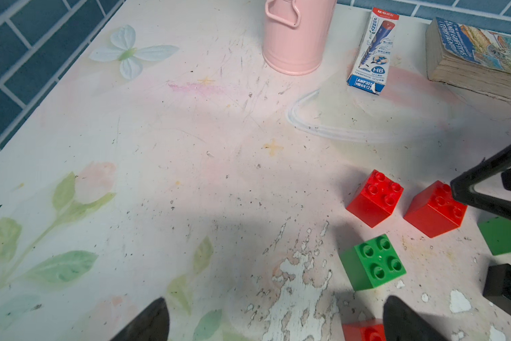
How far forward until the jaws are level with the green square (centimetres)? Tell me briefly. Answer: Estimated 7.0cm.
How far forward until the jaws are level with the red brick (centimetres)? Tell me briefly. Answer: Estimated 3.0cm.
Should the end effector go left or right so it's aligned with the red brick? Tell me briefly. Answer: For the red brick, it's right.
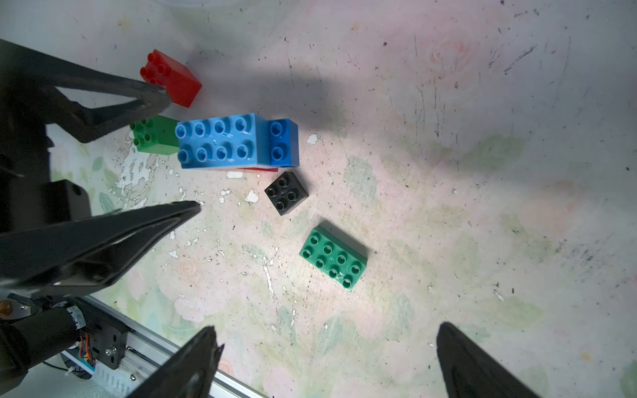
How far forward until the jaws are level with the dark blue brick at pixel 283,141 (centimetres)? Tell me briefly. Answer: Estimated 10.4cm.
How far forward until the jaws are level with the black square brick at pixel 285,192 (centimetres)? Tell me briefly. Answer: Estimated 15.1cm.
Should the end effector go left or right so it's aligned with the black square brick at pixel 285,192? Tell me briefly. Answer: For the black square brick at pixel 285,192, it's left.
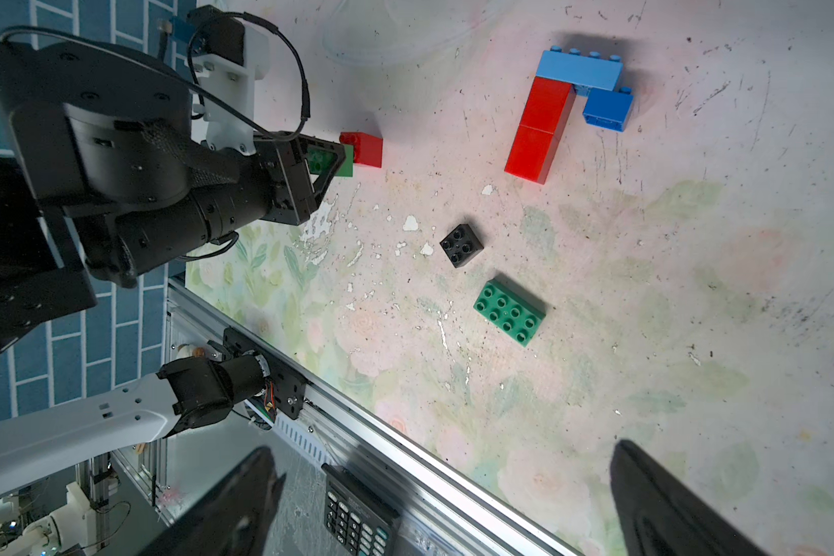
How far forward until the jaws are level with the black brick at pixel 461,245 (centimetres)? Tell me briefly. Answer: Estimated 26.1cm.
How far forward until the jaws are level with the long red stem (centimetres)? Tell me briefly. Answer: Estimated 25.1cm.
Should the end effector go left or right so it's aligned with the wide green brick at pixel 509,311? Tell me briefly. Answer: For the wide green brick at pixel 509,311, it's right.
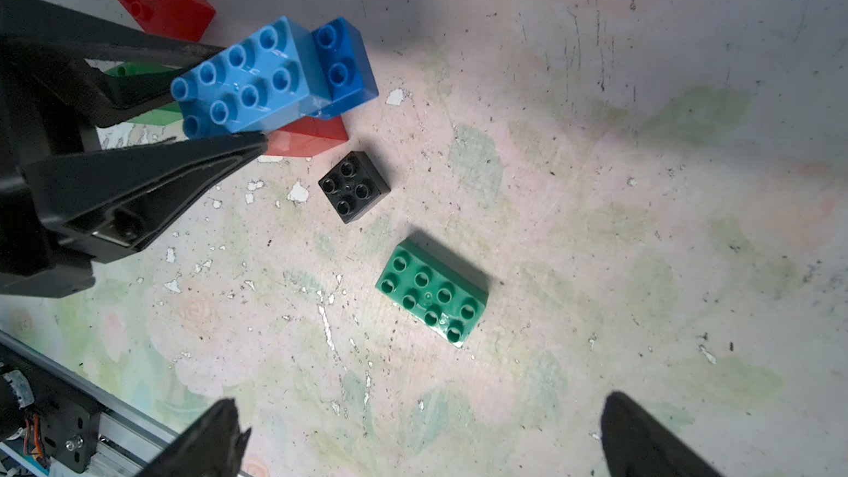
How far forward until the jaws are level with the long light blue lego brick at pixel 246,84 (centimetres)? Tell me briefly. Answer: Estimated 8.8cm.
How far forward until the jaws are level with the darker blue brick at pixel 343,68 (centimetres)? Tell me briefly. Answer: Estimated 10.4cm.
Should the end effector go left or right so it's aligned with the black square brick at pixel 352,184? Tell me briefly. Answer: For the black square brick at pixel 352,184, it's left.
